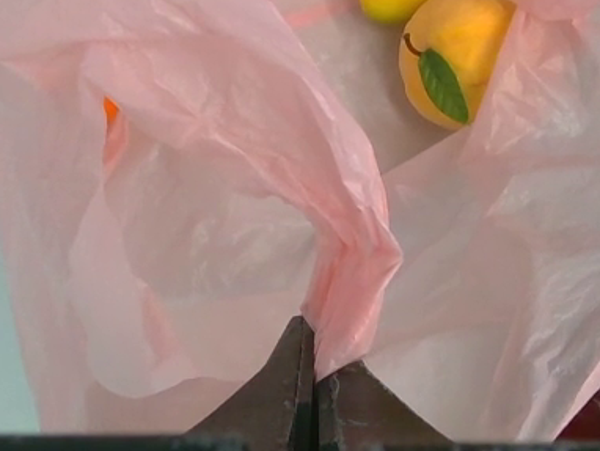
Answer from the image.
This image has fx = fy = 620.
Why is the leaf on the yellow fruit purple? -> The leaf on the yellow fruit is green, not purple.
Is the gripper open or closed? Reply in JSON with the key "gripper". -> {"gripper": "closed"}
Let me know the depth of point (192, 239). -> 34.3 centimeters
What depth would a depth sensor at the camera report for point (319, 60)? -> 36.3 centimeters
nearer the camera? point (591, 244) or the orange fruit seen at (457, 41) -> point (591, 244)
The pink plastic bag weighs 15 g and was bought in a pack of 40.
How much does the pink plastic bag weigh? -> The pink plastic bag weighs 15 g.
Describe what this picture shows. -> A dark gripper is pinching part of a thin, translucent pink plastic bag, with yellow fruit that has a green leaf near the top right.
